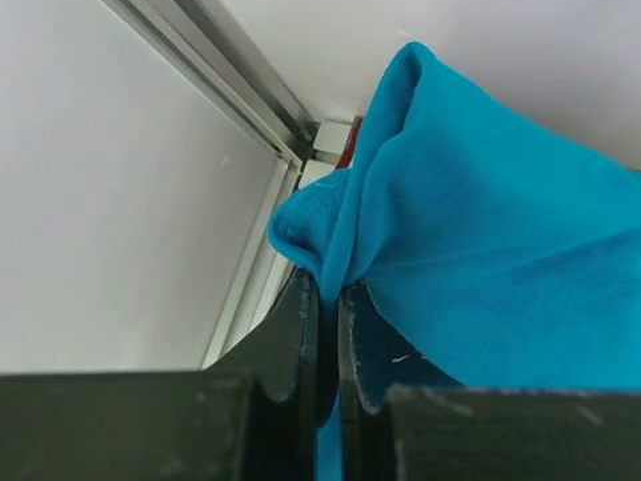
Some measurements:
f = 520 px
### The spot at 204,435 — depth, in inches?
Depth: 1.3in.

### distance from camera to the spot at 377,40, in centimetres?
I'd say 24.8cm.

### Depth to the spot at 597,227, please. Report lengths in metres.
Around 0.191m.

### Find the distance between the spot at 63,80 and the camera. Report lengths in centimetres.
I'd estimate 21.2cm.

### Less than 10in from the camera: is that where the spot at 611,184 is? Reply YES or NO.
YES

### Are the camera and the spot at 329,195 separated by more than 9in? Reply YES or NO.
NO

